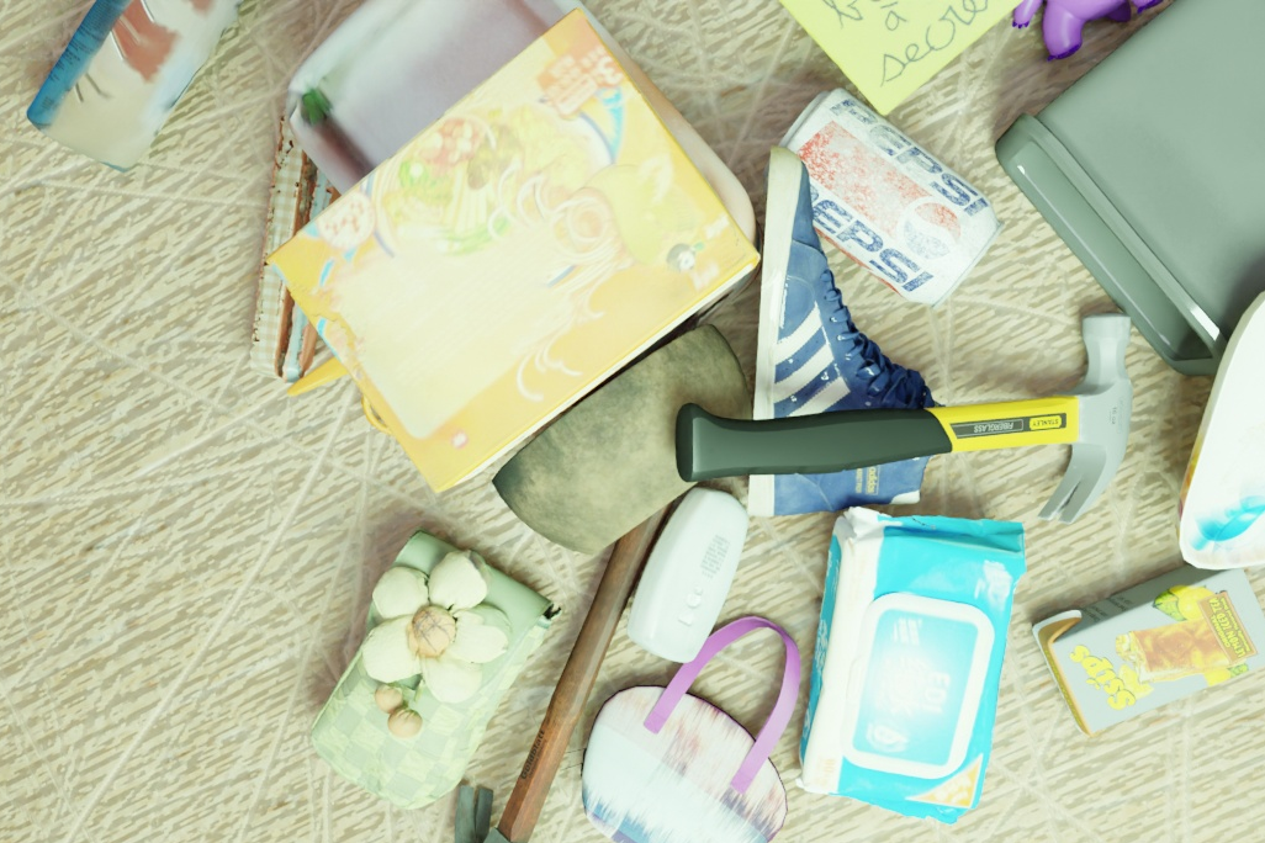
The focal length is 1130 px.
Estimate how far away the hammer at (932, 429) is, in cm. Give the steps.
Edges: (679, 475), (1128, 380)
Actual span across the view: about 26.1 cm
Span in pixels = sqrt((1128 - 679)^2 + (475 - 380)^2) = 459 px
Depth = focal length * actual span / span in pixels = 1130 * 26.1 / 459 = 64.3 cm
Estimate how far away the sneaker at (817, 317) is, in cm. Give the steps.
Edges: (789, 149), (766, 515)
Actual span across the view: about 22.1 cm
Span in pixels = sqrt((789 - 766)^2 + (515 - 149)^2) = 367 px
Depth = focal length * actual span / span in pixels = 1130 * 22.1 / 367 = 68.0 cm
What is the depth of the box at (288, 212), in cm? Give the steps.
Edges: (287, 120), (262, 374)
Actual span across the view: about 17.2 cm
Span in pixels = sqrt((287 - 262)^2 + (374 - 120)^2) = 255 px
Depth = focal length * actual span / span in pixels = 1130 * 17.2 / 255 = 76.2 cm
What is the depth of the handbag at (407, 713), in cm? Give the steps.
Edges: (484, 560), (352, 783)
Actual span across the view: about 16.8 cm
Span in pixels = sqrt((484 - 352)^2 + (783 - 560)^2) = 259 px
Depth = focal length * actual span / span in pixels = 1130 * 16.8 / 259 = 73.3 cm
